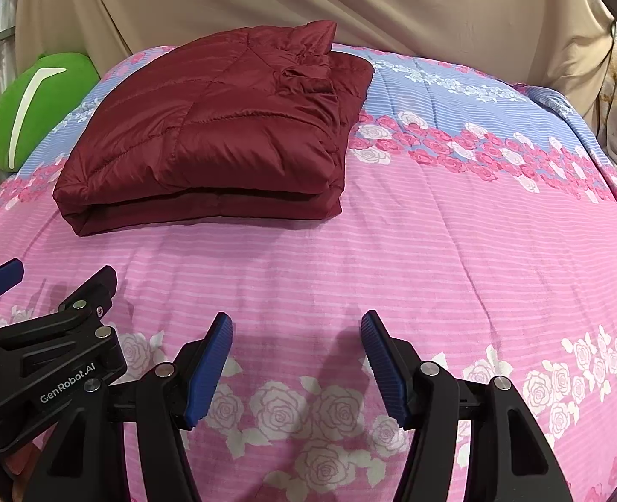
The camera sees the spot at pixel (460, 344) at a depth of 10.9 centimeters.
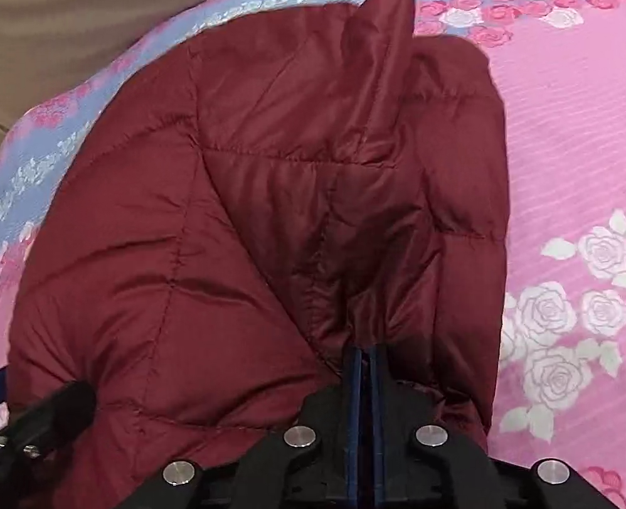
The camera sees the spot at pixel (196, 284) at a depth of 13.1 centimeters.
